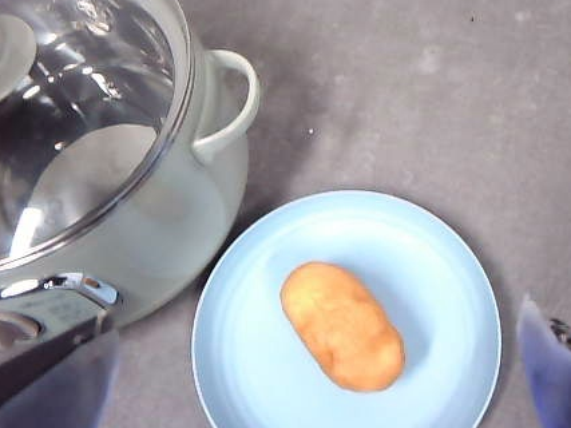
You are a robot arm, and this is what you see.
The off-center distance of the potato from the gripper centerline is 1.4 centimeters right.
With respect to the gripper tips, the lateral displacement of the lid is 23.5 centimeters left.
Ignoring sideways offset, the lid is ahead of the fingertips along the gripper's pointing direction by 34.7 centimeters.
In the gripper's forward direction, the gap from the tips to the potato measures 19.1 centimeters.
